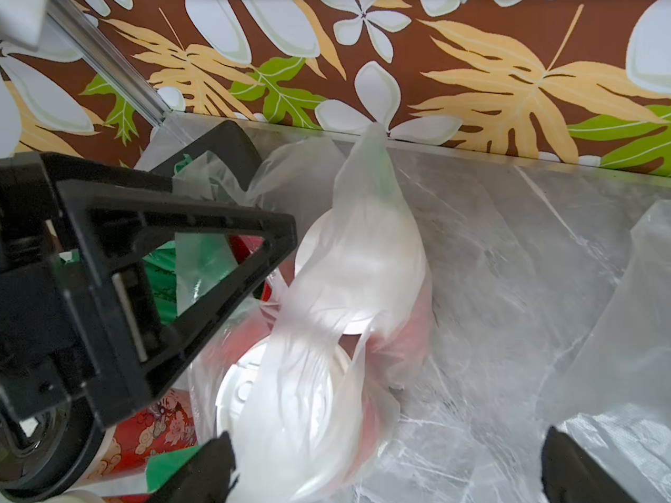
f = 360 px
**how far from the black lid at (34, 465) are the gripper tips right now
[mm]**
The fingertips are 270 millimetres from the black lid at (34, 465).

